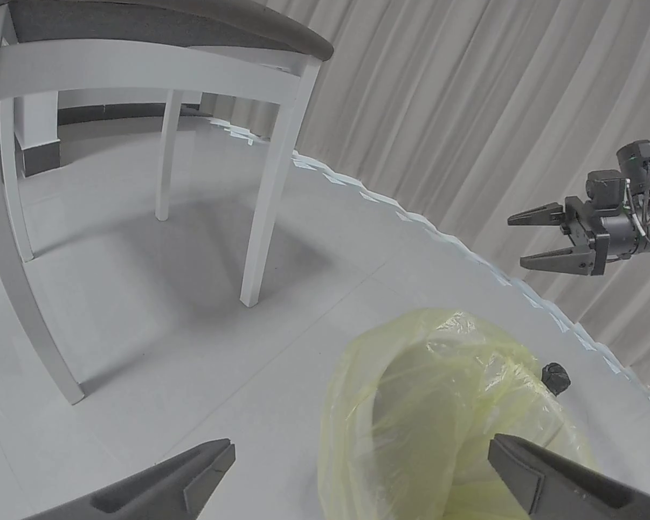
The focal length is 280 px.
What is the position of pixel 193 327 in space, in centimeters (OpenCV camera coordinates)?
(-22.3, 10.8, 44.2)

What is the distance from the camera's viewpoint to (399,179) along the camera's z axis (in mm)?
1344

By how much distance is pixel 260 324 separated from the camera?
0.49 meters

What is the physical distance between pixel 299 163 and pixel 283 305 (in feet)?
3.74

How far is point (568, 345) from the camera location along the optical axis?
2.760ft

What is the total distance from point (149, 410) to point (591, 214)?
1.961ft

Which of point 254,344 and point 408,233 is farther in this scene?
point 408,233

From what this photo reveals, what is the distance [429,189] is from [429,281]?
607mm

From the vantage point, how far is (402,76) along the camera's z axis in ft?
3.89

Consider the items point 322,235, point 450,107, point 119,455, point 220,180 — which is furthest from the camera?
point 450,107

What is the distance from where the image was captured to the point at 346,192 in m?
1.33

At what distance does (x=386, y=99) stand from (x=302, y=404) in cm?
136.2

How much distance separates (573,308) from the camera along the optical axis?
98.9 cm

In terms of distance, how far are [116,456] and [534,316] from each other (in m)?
1.32

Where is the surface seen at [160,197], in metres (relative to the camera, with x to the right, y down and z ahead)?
(-0.402, -0.162, 0.641)

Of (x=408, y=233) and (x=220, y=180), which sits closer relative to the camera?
(x=220, y=180)

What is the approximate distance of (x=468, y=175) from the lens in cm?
115.5

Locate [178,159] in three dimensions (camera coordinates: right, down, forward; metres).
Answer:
(-0.592, -0.417, 1.062)

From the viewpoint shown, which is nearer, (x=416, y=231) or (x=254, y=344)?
(x=254, y=344)

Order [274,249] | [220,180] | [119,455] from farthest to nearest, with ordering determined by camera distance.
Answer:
[220,180], [274,249], [119,455]

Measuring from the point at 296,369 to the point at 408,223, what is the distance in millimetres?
996

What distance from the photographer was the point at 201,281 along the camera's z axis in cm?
54.1

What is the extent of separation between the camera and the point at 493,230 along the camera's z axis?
1.15 m
